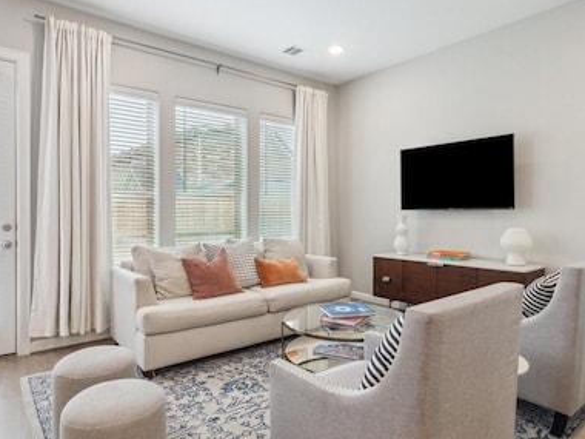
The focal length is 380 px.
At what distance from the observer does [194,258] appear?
3.32m

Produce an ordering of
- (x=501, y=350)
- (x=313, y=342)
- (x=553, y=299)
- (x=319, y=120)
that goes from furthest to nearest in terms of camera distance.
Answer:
(x=319, y=120), (x=313, y=342), (x=553, y=299), (x=501, y=350)

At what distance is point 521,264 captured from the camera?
3329 millimetres

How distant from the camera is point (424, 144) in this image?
13.8 ft

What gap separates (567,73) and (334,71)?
2.43m

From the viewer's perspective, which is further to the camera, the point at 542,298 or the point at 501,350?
the point at 542,298

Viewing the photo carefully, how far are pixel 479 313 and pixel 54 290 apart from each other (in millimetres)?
3145

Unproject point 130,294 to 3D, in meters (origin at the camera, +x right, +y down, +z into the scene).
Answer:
(-1.21, 0.56, 2.85)

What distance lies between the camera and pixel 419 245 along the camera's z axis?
169 inches

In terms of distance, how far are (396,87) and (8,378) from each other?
453cm

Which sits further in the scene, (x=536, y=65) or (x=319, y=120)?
(x=319, y=120)

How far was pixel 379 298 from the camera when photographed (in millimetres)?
4388

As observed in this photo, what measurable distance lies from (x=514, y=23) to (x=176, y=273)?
148 inches

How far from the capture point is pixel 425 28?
3591 mm

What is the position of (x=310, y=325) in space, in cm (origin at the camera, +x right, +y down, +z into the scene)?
(11, 66, 240)

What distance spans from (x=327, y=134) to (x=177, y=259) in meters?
2.71

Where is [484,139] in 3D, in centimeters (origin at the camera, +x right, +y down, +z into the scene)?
(182, -76, 363)

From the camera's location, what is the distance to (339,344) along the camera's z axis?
251cm

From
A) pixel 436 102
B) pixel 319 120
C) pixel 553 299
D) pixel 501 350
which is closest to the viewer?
pixel 501 350

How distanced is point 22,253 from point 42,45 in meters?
1.70

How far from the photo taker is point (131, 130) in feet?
11.8

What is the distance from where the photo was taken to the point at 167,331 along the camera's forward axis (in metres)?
2.67

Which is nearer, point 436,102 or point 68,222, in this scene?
point 68,222
